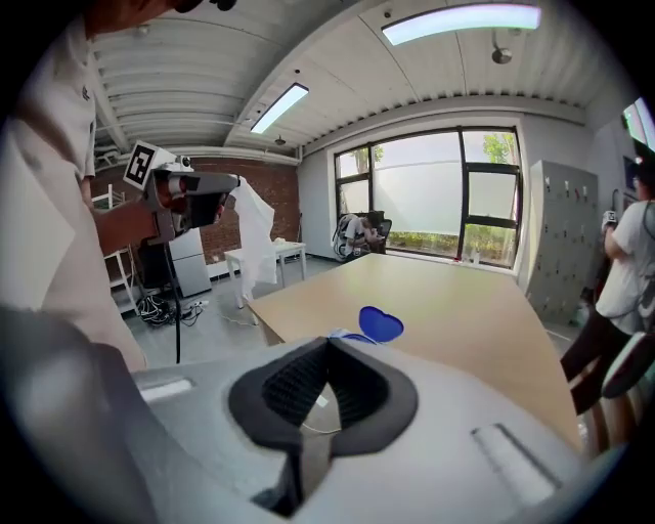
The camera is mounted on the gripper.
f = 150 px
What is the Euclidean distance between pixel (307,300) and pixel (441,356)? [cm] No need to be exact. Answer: 48 cm
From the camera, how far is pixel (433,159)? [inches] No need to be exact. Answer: 84 in
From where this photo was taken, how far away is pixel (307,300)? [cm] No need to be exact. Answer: 60 cm
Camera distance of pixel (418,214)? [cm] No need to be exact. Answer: 263 cm
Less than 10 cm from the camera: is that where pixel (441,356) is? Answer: no
